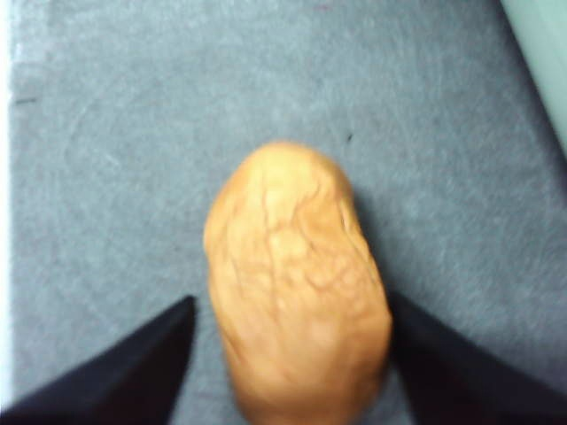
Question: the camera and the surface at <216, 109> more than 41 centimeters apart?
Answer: no

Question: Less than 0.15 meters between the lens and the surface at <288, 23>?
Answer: no

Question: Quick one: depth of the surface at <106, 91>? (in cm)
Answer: 17.8 centimeters

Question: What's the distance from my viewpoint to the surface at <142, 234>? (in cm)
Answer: 15.9 centimeters

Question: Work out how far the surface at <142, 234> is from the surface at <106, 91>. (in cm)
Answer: 6.9 centimeters

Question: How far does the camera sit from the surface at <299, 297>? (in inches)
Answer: 3.9 inches

